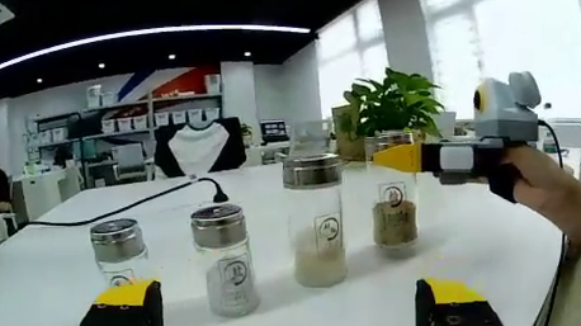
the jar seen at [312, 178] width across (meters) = 0.05
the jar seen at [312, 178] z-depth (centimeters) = 23
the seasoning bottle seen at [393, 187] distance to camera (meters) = 0.26
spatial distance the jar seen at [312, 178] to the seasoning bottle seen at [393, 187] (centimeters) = 9
